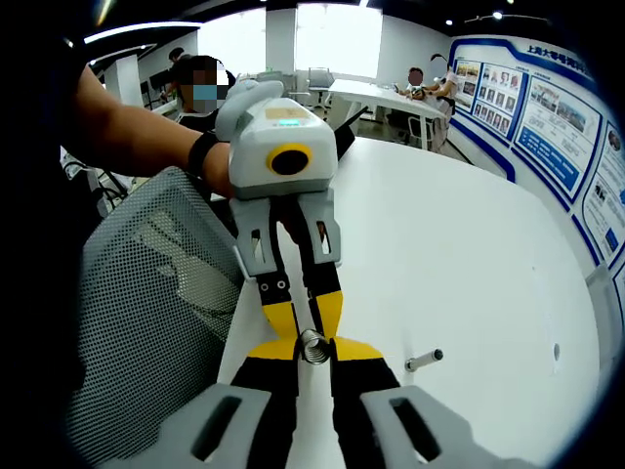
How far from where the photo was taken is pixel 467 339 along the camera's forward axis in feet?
0.641

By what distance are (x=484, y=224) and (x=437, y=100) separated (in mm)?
2271

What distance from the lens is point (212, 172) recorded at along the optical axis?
0.587ft

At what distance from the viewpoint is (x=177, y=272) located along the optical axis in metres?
0.182

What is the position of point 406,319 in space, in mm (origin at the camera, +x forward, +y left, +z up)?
(222, -110, -94)

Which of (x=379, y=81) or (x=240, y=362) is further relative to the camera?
(x=379, y=81)

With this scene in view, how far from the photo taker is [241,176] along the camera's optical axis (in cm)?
11.9

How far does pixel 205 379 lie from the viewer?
0.182 metres

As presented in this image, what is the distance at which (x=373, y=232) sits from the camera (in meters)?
0.316

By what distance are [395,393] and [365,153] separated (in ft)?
1.819

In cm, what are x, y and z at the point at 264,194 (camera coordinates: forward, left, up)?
(14.6, 3.8, 3.4)

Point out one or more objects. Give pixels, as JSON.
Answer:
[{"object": "mesh chair", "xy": [155, 294]}]

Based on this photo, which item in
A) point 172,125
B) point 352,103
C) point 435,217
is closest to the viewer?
point 172,125

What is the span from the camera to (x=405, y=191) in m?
0.400

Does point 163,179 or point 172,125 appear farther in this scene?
point 172,125

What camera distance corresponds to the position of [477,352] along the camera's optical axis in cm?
18.1

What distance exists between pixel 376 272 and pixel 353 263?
0.112ft

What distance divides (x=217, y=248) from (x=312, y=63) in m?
4.375
